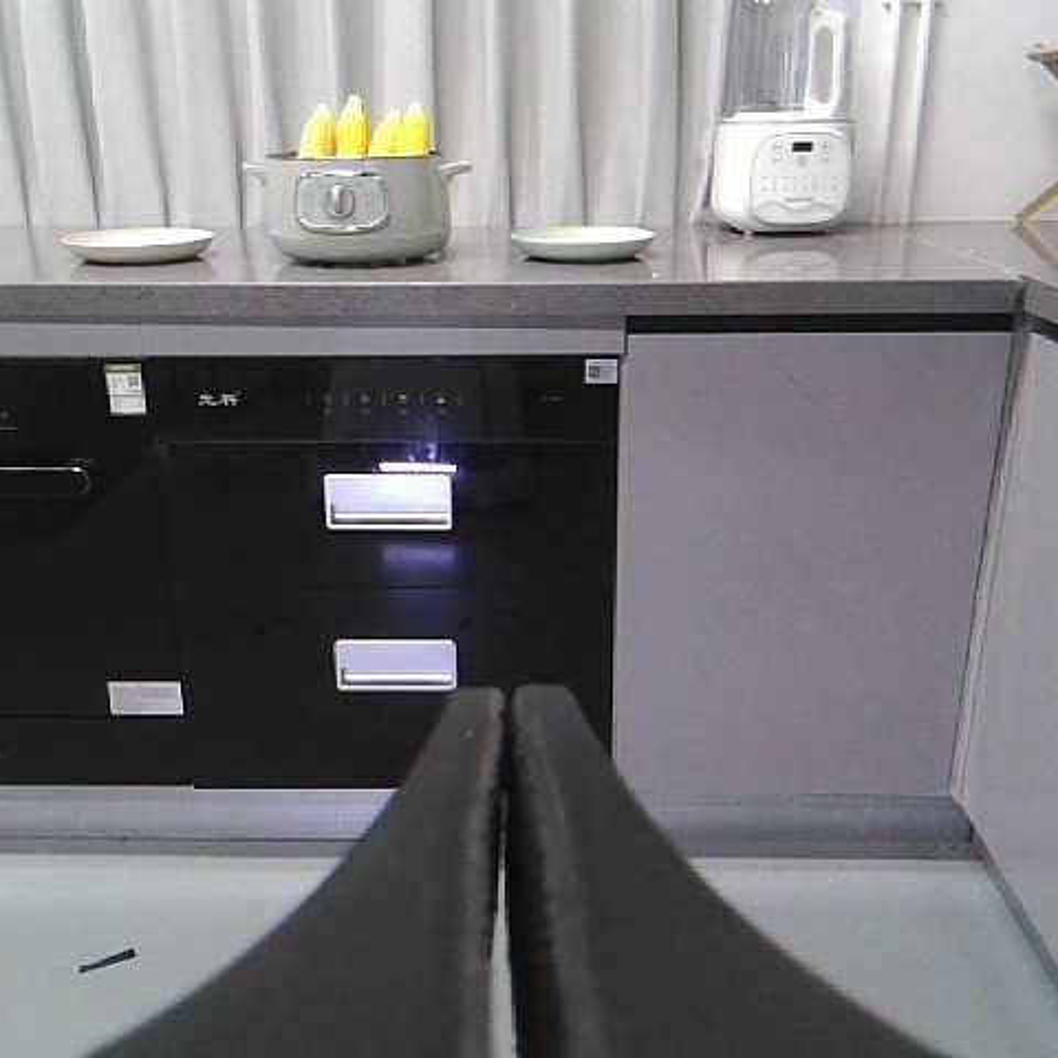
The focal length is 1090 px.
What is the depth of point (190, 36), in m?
1.807
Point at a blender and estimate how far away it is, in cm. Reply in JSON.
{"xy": [783, 144], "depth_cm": 163.9}
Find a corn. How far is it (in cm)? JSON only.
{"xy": [318, 137], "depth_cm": 150.1}
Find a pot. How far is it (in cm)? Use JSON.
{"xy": [347, 210], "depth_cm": 136.6}
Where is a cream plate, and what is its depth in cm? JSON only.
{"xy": [181, 247], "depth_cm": 146.1}
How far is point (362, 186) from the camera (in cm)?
136.4
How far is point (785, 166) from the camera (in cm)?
165.0
